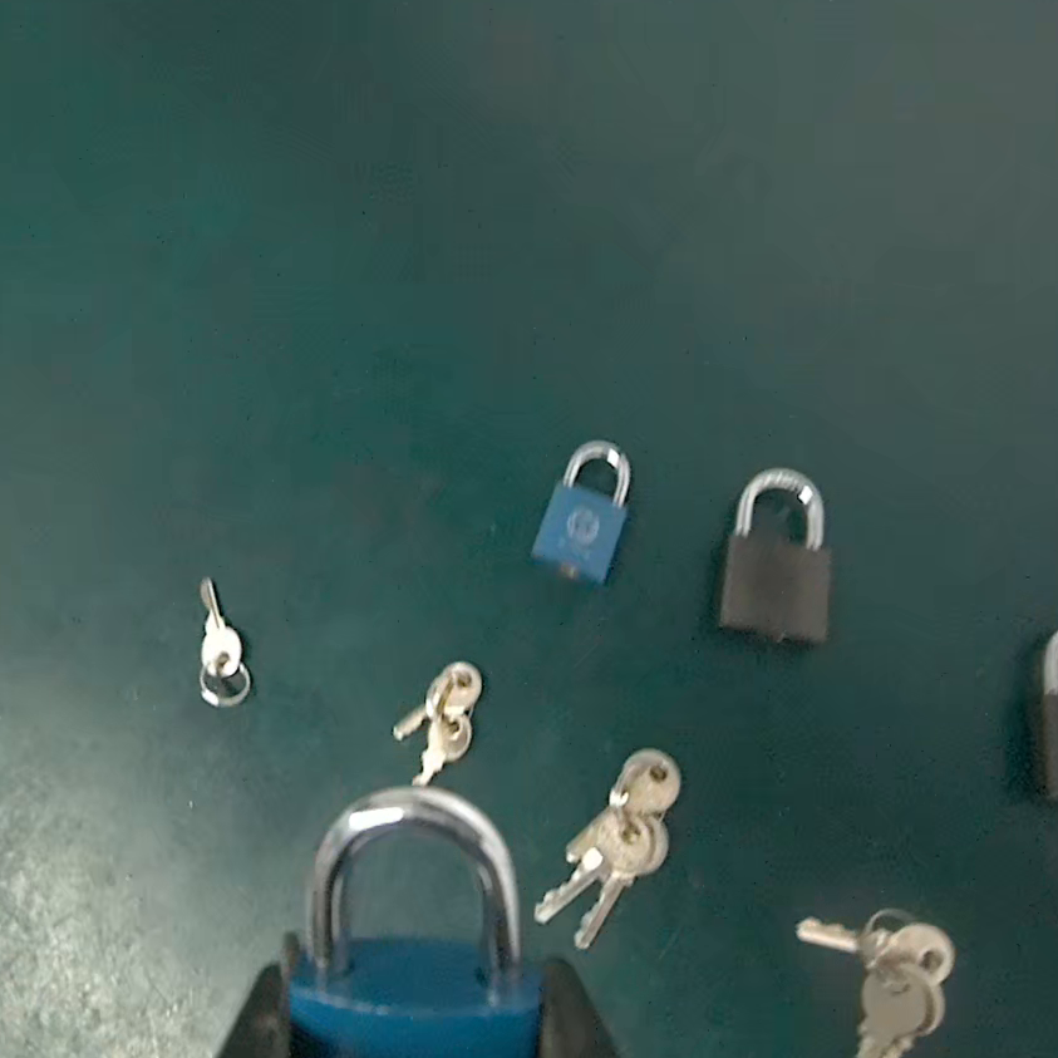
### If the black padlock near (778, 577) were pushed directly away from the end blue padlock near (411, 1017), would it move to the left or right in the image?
right

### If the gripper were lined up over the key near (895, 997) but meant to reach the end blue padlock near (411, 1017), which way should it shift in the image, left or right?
left

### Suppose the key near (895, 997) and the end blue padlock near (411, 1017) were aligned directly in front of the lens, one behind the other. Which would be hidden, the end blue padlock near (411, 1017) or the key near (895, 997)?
the key

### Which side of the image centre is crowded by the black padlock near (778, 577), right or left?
right

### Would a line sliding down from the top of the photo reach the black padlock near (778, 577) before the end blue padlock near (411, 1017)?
yes

